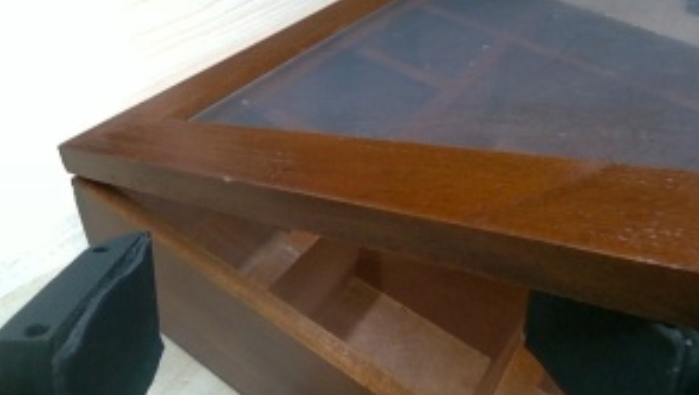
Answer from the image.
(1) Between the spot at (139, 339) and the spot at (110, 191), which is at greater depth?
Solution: the spot at (110, 191)
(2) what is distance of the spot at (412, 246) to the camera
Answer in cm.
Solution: 8.0 cm
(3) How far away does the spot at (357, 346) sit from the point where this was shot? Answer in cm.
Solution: 17.6 cm
